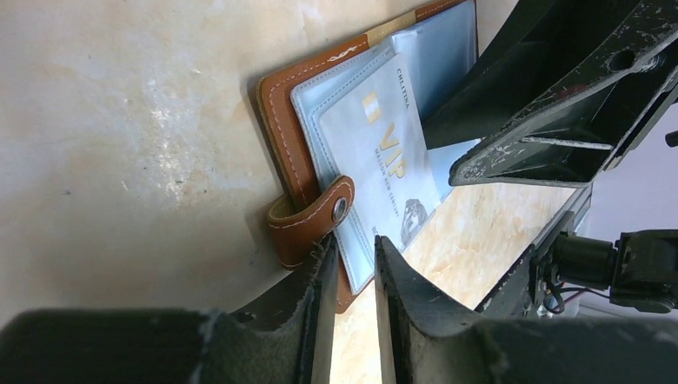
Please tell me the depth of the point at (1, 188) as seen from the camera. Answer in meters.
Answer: 0.079 m
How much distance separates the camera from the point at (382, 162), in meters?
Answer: 0.162 m
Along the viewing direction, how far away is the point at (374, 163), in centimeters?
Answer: 15.7 cm
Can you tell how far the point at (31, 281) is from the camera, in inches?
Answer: 3.3 in
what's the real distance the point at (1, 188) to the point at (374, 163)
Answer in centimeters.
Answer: 11.5 cm
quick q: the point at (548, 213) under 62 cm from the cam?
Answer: Yes
